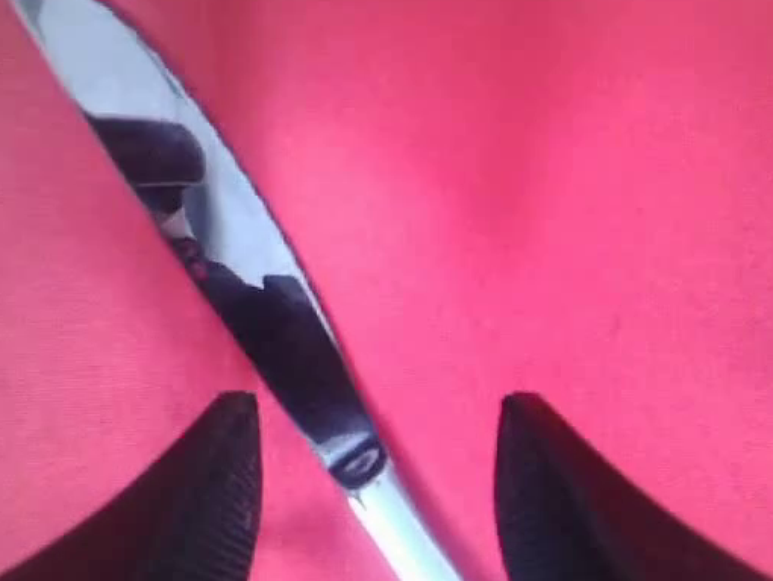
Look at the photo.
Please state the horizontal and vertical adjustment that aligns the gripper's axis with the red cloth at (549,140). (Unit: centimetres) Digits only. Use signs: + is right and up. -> (+3, +4)
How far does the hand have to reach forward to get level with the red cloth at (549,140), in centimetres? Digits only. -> 3
